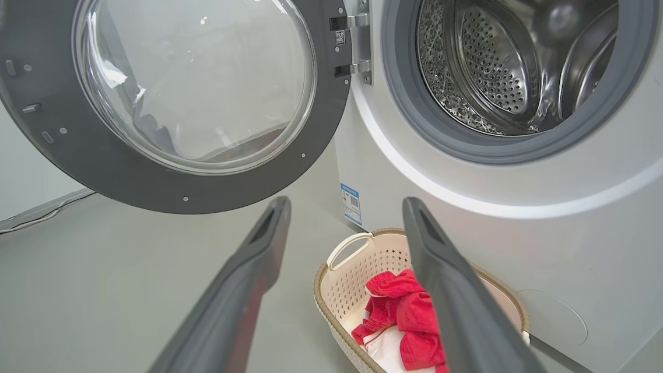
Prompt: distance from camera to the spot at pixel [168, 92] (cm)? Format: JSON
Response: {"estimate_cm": 35.7}

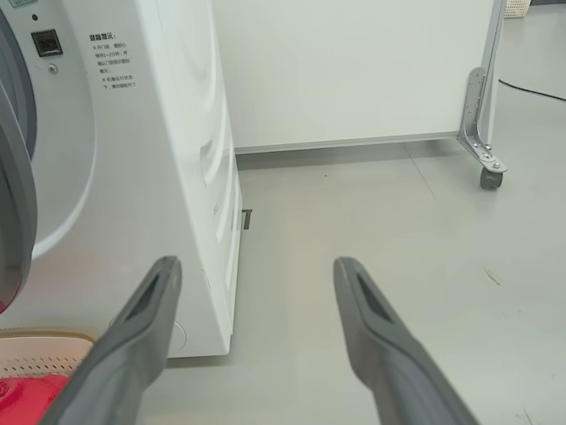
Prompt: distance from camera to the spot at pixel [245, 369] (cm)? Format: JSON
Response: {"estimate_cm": 57.8}

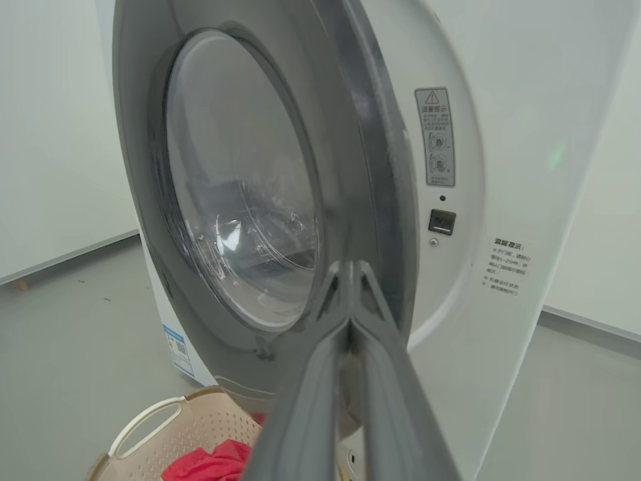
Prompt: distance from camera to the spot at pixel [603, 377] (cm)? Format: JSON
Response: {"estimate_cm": 67.5}

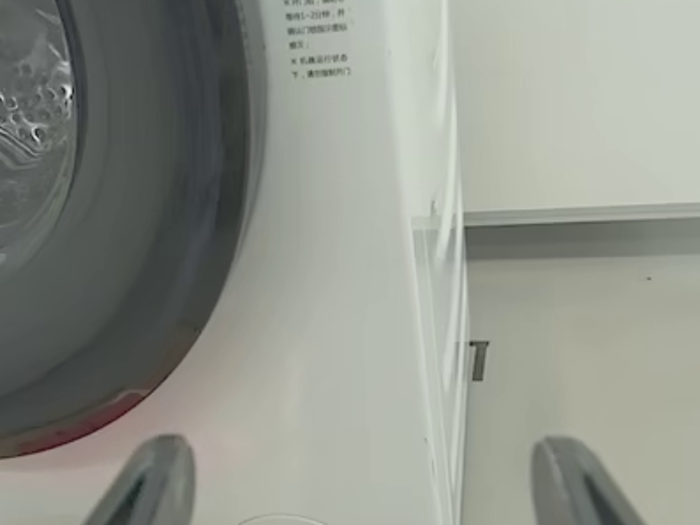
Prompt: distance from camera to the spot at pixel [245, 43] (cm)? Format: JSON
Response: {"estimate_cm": 40.1}

